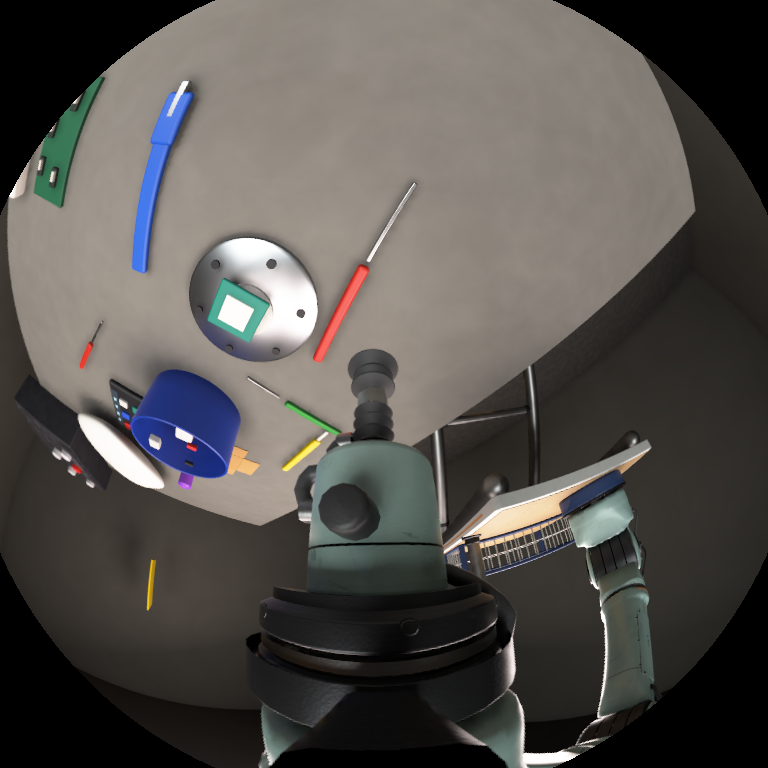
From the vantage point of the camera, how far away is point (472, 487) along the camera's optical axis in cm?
202.1

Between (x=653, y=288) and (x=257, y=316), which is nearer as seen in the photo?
(x=257, y=316)

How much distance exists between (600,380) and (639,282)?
826 mm

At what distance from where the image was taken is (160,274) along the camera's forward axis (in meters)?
0.23

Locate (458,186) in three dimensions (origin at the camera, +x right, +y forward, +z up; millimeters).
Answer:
(83, 213, 220)

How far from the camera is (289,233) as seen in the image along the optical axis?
239mm

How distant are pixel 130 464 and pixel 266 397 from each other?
575 millimetres

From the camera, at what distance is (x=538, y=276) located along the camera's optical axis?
0.30 m

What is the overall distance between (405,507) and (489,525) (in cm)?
50.7

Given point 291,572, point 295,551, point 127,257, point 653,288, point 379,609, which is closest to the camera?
point 379,609

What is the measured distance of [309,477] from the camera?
0.279 ft

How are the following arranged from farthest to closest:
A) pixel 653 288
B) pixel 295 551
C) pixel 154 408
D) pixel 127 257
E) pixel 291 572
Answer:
pixel 295 551
pixel 291 572
pixel 653 288
pixel 154 408
pixel 127 257

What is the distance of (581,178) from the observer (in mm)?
180

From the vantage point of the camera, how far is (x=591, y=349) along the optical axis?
1.43 meters

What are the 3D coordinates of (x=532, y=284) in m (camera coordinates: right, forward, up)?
(0.217, 0.305, 0.145)

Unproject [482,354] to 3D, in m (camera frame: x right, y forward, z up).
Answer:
(0.164, 0.397, 0.049)

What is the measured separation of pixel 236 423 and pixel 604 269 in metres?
0.73

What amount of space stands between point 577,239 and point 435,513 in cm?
40.6

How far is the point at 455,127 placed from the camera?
0.16m

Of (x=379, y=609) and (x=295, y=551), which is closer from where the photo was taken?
(x=379, y=609)

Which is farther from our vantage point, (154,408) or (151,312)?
(154,408)

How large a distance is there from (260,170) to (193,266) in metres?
0.15

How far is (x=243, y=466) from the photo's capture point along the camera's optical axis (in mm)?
612
